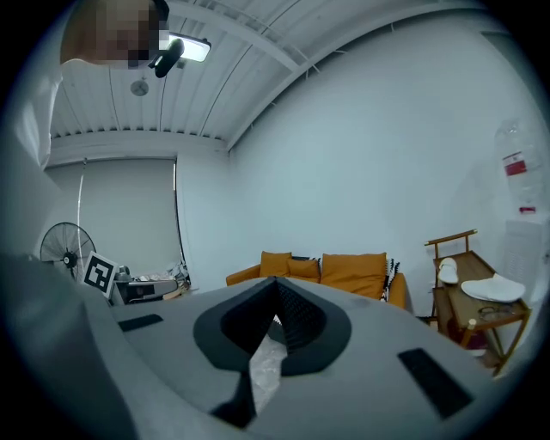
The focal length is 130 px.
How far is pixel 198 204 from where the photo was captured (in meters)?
2.02

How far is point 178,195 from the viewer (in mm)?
1824

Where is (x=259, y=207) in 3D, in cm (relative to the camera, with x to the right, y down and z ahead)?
(-26.7, -12.2, 193.2)

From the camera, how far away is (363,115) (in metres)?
0.83

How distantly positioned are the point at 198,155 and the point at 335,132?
2328mm

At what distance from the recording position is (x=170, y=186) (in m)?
1.87

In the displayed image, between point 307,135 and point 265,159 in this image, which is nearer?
point 307,135

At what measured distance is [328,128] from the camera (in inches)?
42.95

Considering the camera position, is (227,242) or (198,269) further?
(227,242)

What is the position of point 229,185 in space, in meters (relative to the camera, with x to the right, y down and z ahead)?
(-0.920, -0.596, 2.426)

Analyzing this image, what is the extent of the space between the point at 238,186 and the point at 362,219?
205.8 cm

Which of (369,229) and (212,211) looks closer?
(369,229)

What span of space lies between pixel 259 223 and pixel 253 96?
1.93 m

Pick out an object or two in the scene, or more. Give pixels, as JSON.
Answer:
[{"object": "standing fan", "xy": [64, 244]}]

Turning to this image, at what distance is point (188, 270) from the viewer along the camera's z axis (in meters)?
1.73

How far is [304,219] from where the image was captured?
4.521 ft

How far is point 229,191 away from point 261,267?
5.080ft

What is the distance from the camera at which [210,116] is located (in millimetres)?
1691
